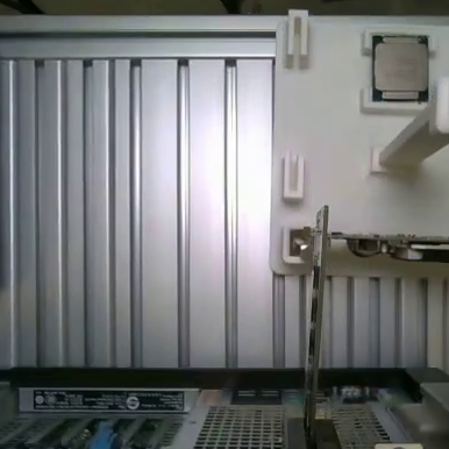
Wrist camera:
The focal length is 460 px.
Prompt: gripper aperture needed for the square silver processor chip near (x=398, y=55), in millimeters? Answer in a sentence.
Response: A gripper closing on the square silver processor chip near (x=398, y=55) needs an opening of about 42 mm.

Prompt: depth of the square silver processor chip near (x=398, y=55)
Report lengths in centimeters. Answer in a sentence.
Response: The z-distance from the camera to the square silver processor chip near (x=398, y=55) is 35.8 cm.

